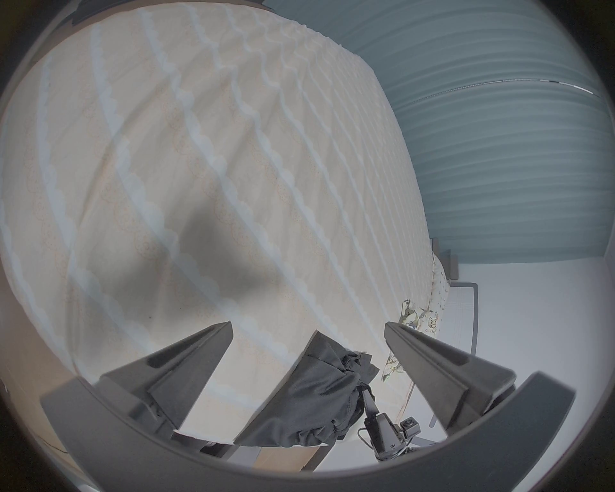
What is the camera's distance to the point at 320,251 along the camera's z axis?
232 mm

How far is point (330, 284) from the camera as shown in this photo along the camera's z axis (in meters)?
0.25

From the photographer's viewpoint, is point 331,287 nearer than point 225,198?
No

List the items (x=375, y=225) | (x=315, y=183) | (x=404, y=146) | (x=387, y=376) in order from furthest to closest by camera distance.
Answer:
(x=404, y=146) → (x=387, y=376) → (x=375, y=225) → (x=315, y=183)

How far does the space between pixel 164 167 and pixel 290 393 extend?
0.28 meters

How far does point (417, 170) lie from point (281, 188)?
1477 mm

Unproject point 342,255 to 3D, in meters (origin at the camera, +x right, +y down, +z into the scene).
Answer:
(0.061, 0.015, 0.272)

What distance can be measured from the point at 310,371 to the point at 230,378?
0.357ft

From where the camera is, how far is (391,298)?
0.45 m

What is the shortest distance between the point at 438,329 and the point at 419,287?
72.3 centimetres

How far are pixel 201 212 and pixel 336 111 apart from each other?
0.34 m

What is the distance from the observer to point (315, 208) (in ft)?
0.74

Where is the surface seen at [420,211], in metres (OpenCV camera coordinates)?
(0.734, -0.220, 0.927)

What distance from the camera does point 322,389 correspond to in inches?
7.86

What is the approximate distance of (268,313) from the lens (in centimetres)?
17.1

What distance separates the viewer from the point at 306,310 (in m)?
0.21

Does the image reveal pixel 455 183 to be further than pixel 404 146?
Yes

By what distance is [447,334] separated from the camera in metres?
1.02

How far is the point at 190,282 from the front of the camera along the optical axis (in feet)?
0.39

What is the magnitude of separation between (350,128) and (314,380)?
0.48 metres

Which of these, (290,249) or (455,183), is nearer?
(290,249)

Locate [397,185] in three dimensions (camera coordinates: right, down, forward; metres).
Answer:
(0.335, -0.223, 0.548)

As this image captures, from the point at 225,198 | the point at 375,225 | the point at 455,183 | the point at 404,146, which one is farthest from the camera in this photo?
the point at 455,183
